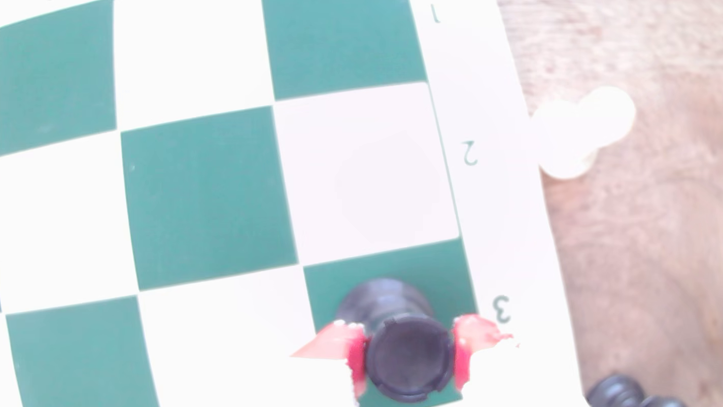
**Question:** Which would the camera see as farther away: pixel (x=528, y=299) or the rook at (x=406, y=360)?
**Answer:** pixel (x=528, y=299)

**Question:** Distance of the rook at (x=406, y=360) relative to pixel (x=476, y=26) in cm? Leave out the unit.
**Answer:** 8.8

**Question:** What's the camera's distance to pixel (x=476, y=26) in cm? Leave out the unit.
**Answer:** 15.4

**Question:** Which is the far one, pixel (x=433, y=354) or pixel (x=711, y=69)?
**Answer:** pixel (x=711, y=69)

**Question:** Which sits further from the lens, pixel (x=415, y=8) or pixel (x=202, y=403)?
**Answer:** pixel (x=415, y=8)

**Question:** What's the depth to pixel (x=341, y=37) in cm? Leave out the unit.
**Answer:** 14.7

